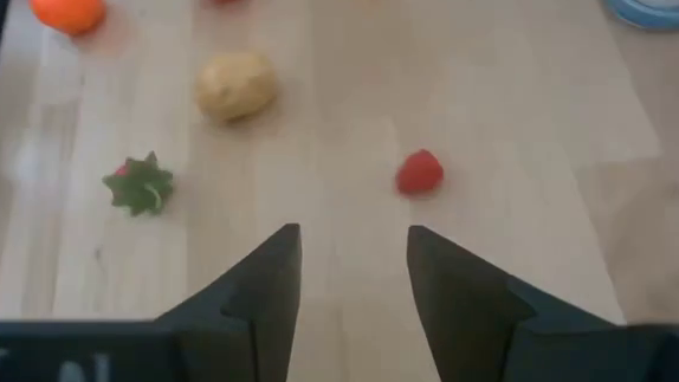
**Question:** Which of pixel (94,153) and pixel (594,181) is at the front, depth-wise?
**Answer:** pixel (594,181)

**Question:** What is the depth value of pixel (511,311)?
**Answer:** 6.3 centimetres

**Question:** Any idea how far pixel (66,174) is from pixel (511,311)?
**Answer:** 31.1 centimetres

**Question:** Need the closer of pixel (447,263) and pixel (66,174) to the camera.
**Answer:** pixel (447,263)

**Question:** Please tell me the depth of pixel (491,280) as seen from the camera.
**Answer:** 7.2 centimetres

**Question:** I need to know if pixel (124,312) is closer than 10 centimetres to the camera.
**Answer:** no

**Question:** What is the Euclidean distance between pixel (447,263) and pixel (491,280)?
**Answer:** 1.4 centimetres

